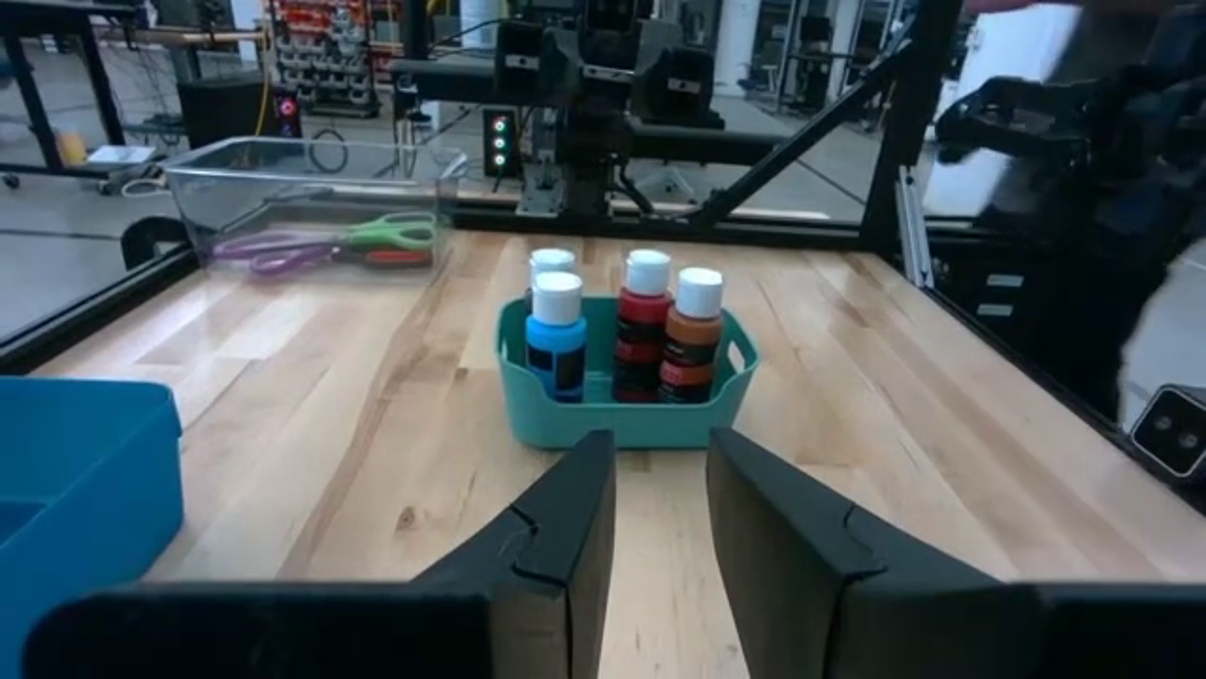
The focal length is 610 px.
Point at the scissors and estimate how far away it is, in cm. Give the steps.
Location: (391, 242)
Opposite edges: (213, 252), (433, 238)
Size in pixels = √((433 − 213)² + (252 − 238)²) = 220 px
Actual size ≈ 19.1 cm
Depth = focal length × actual size ÷ size in pixels = 610 × 19.1 ÷ 220 = 53.0 cm
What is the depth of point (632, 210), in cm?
77.1
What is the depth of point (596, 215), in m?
0.736
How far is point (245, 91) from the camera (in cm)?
389.3
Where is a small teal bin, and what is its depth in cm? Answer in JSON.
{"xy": [89, 432], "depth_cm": 28.3}
